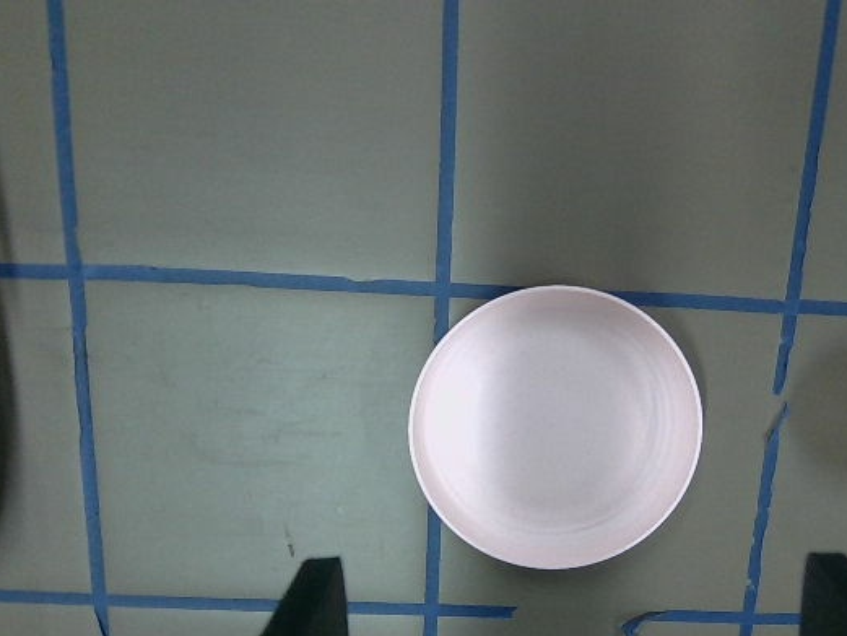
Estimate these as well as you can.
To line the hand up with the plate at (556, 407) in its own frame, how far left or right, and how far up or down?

Move 8mm right and 51mm down.

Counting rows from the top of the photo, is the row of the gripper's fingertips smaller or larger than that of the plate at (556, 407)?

The row number is larger for the gripper's fingertips.

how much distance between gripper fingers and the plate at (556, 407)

Distance is 373mm.

